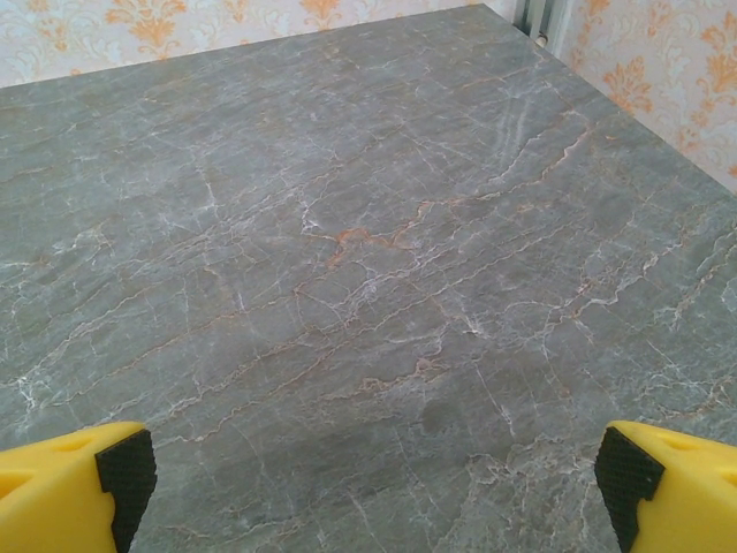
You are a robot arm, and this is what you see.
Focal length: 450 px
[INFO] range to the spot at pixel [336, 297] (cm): 21
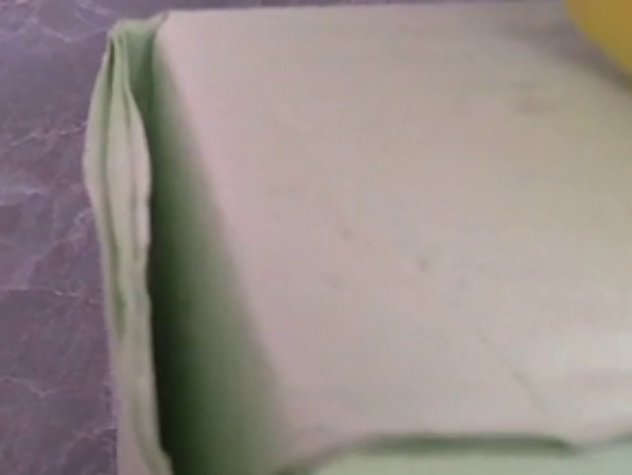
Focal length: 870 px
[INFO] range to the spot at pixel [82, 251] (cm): 17
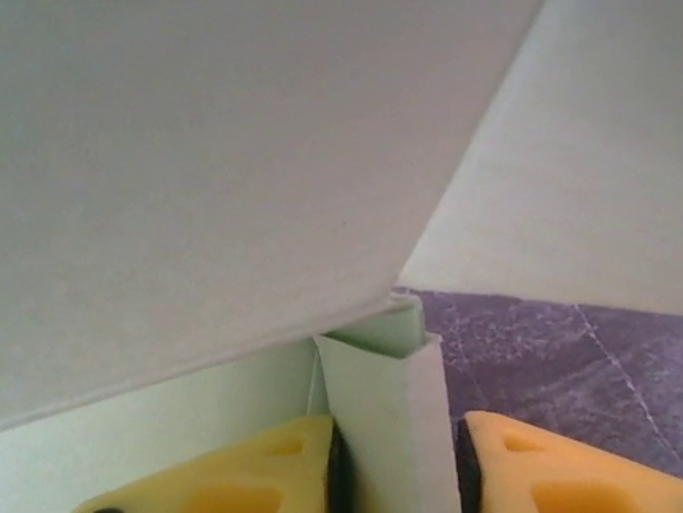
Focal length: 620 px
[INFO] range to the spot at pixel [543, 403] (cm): 10
